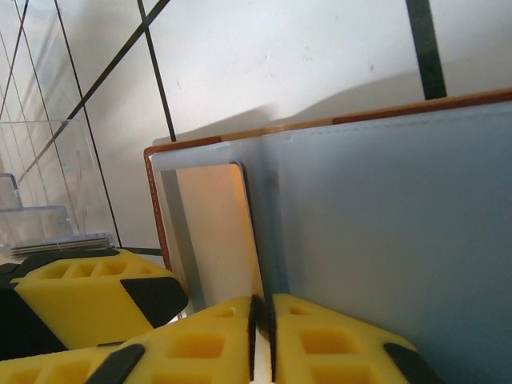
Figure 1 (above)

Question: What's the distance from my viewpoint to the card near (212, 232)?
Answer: 10.3cm.

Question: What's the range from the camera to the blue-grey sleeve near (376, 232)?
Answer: It's 6.4cm away.

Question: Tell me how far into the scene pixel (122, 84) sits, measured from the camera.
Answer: I'd say 15.6cm.

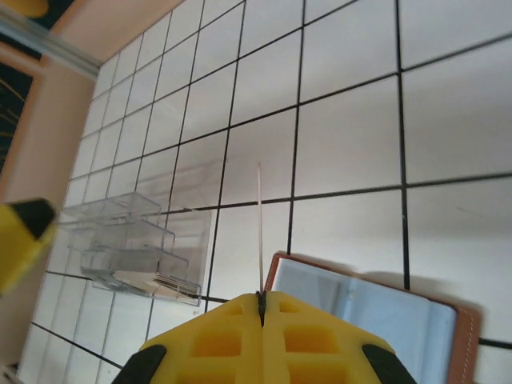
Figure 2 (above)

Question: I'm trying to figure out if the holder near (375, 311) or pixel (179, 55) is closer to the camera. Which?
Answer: The holder near (375, 311) is nearer the lens.

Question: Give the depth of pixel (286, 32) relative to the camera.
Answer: About 36.5cm.

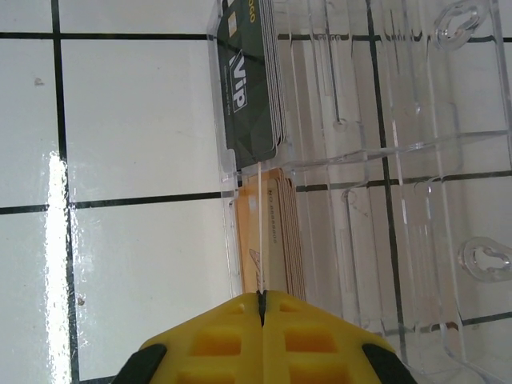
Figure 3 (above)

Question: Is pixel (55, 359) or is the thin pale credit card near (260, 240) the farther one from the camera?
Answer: Farther: pixel (55, 359)

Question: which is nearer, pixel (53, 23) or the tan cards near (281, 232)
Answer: The tan cards near (281, 232), I think.

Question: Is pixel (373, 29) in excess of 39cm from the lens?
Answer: no

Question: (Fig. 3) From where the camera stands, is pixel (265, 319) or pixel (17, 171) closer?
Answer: pixel (265, 319)

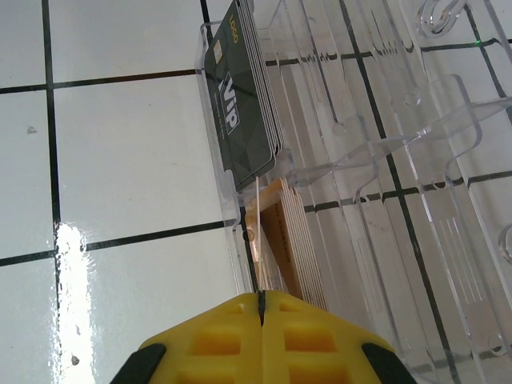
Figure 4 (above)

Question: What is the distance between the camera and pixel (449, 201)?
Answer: It's roughly 19.9cm from the lens.

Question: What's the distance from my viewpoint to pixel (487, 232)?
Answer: 19.7cm from the camera.

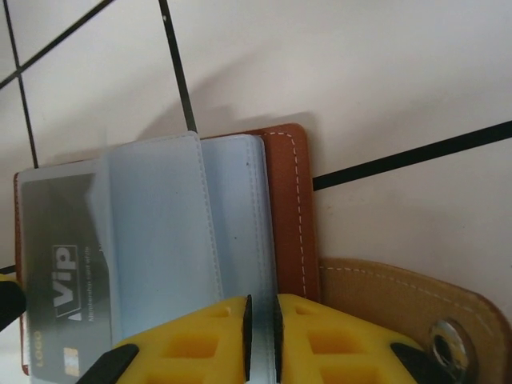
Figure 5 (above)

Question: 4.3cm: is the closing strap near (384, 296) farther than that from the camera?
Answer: yes

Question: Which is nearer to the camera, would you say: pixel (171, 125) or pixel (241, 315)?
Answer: That's pixel (241, 315).

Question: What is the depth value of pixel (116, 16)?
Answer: That's 13.2cm.

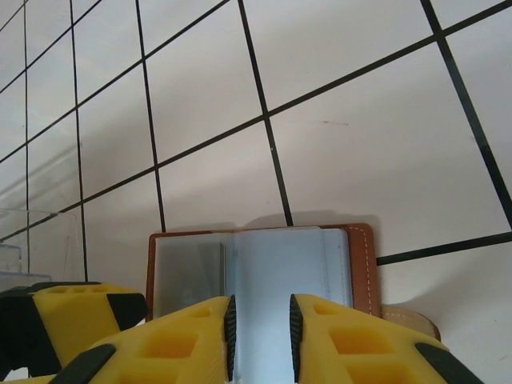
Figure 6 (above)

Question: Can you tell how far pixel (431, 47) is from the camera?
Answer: It's roughly 15.5cm from the lens.

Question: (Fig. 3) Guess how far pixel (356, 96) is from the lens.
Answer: Pixel (356, 96) sits about 21.1cm away.

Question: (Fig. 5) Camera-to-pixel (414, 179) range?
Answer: 8.4cm.

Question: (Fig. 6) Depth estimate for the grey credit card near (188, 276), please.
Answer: 20.2cm.

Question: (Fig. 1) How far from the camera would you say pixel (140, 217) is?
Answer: 17.6cm, roughly.

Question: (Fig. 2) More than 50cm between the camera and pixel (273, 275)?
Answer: no

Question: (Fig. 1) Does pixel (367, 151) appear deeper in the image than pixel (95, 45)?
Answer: no

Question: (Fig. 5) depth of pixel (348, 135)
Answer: It's 9.1cm away.

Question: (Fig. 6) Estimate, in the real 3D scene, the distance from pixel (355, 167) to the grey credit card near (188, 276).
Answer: Somewhere around 12.2cm.

